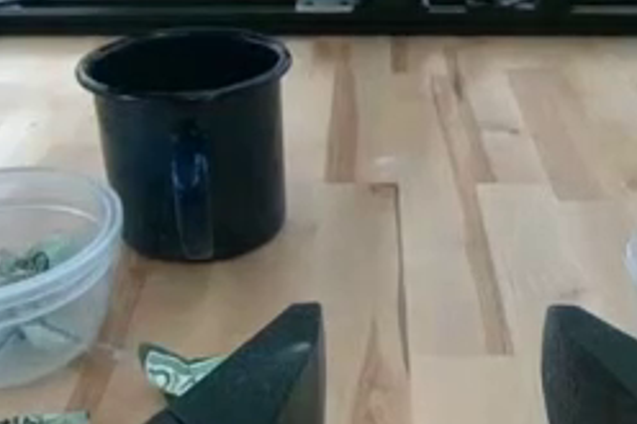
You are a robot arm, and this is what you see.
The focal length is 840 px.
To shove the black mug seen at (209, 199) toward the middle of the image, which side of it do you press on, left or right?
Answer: Left.
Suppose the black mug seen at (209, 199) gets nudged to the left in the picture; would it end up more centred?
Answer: No.
